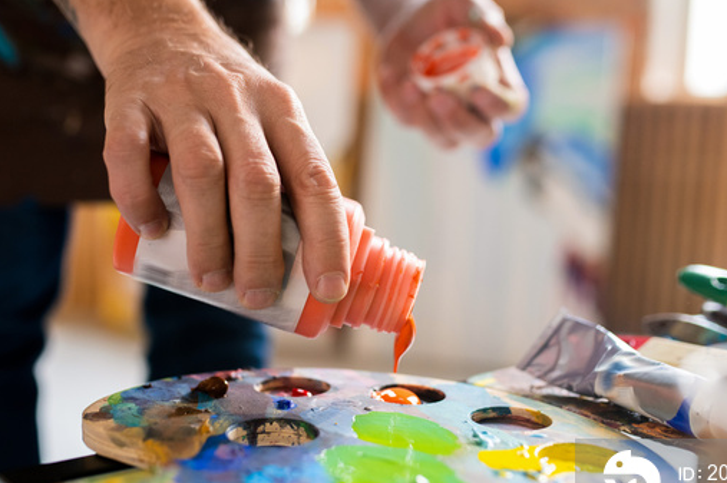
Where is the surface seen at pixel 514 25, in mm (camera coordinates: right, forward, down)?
(486, 2645, -698)

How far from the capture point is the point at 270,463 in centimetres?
42

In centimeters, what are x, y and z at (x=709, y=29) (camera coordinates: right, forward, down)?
(113, 269, -69)

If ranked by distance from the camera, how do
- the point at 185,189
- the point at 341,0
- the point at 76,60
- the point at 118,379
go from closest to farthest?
the point at 185,189 → the point at 76,60 → the point at 118,379 → the point at 341,0

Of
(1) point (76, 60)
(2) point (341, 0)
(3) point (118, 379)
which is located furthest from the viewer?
(2) point (341, 0)

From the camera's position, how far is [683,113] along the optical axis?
262 cm

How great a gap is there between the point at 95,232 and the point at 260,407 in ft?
9.21

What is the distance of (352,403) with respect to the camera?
527 mm

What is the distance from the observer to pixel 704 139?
8.55 ft

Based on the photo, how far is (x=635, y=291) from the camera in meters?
2.69

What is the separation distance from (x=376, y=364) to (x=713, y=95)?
1.42 m

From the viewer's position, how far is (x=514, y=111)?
83cm

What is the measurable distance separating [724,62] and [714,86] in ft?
0.27

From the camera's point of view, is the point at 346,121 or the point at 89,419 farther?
the point at 346,121

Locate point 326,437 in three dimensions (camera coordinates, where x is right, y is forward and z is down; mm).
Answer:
(-22, 463, 113)

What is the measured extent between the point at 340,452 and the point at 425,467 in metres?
0.05

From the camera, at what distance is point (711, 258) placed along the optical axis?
2.65m

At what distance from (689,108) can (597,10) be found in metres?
0.43

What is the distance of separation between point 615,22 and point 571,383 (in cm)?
228

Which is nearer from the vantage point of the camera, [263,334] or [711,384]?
[711,384]

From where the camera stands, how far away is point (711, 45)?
270 cm

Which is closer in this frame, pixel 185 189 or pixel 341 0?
pixel 185 189

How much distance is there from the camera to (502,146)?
2567mm
